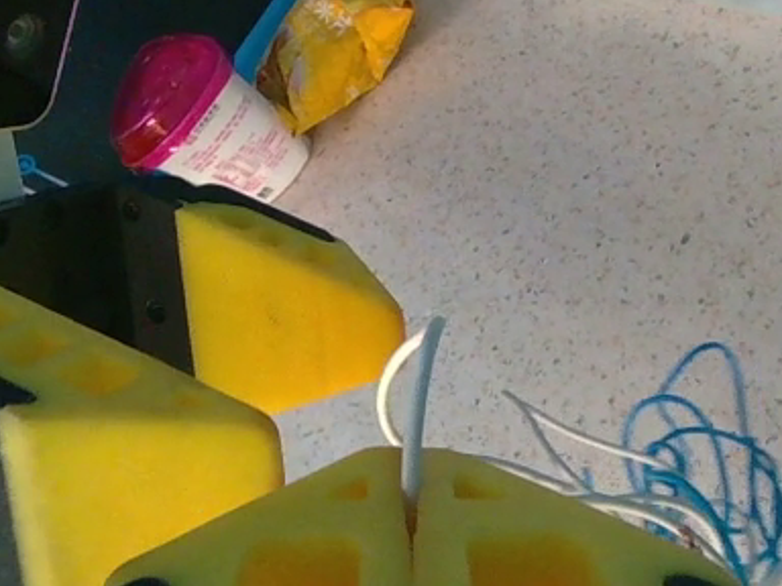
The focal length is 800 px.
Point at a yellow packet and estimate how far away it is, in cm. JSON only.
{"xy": [339, 43], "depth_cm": 50.9}
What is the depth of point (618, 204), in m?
0.372
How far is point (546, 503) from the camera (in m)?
0.076
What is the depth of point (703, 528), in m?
0.283
